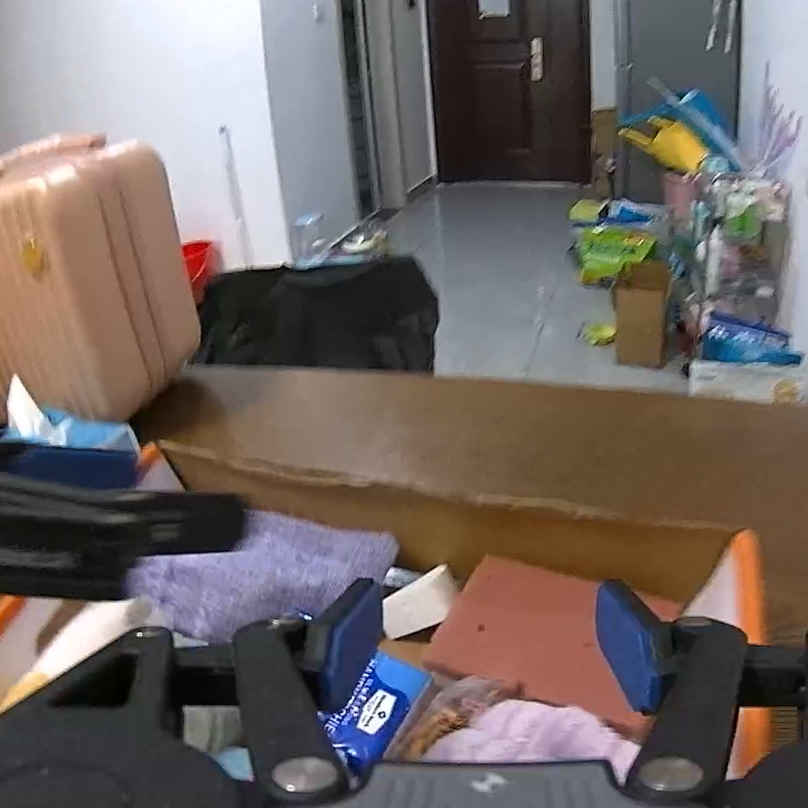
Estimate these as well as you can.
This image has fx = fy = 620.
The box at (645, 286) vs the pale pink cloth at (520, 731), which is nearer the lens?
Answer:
pale pink cloth
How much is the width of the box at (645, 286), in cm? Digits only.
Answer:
16.8
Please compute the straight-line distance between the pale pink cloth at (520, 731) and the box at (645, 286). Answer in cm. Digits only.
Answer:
190.0
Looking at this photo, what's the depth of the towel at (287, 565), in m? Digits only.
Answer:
0.296
